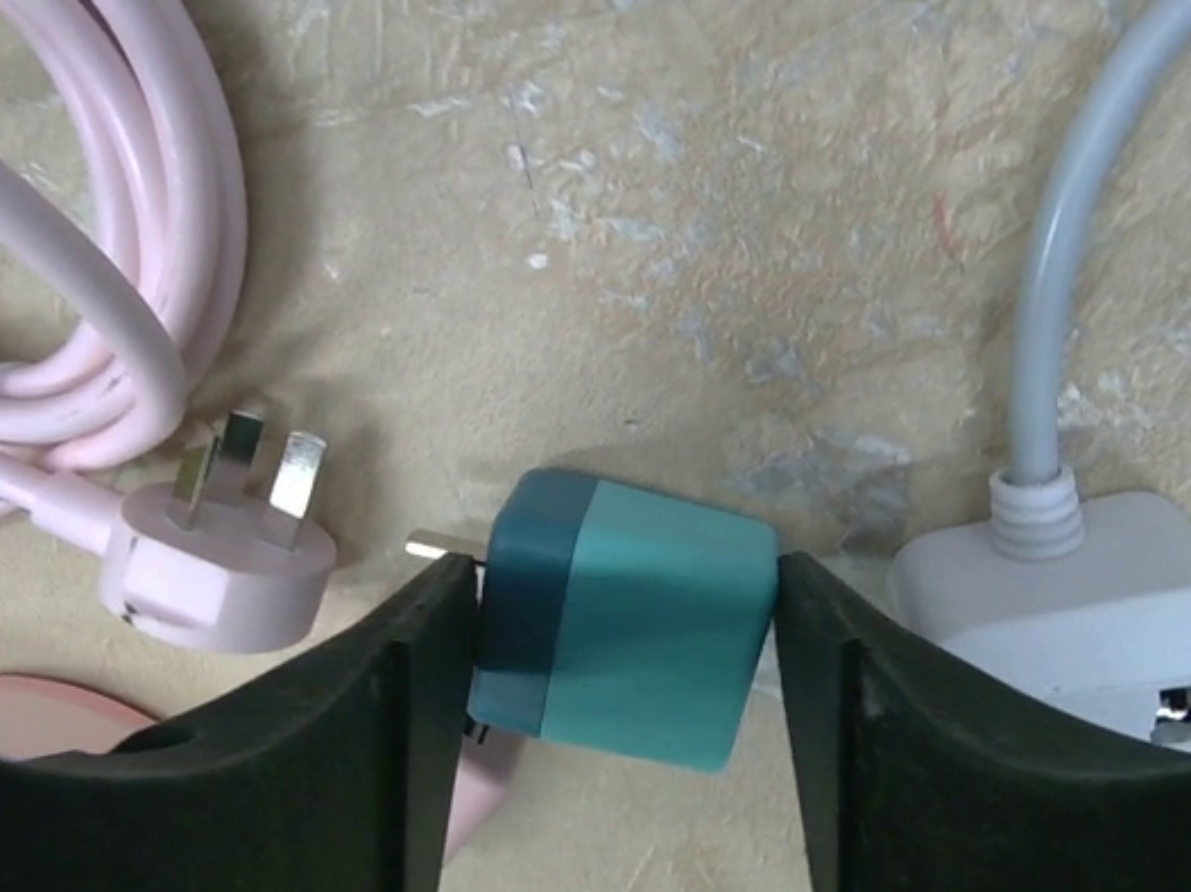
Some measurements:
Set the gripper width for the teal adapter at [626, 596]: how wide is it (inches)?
My estimate is 1.7 inches.
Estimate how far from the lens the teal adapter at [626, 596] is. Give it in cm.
About 13.8 centimetres from the camera.
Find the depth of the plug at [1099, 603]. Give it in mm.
Looks like 121 millimetres.
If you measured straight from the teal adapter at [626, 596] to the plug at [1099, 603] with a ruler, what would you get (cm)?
6.7 centimetres or so.
